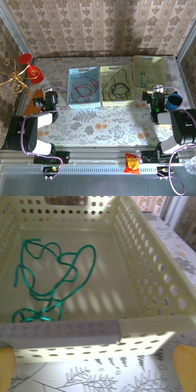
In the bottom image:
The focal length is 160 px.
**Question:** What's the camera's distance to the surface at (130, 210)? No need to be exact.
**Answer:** Around 24 centimetres.

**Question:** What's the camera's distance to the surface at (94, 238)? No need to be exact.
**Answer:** Around 31 centimetres.

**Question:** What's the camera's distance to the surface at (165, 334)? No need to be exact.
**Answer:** Around 11 centimetres.

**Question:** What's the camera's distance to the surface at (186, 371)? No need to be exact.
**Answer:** Around 8 centimetres.

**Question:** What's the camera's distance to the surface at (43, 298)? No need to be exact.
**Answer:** Around 20 centimetres.

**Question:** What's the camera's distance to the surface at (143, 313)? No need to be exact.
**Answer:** Around 19 centimetres.

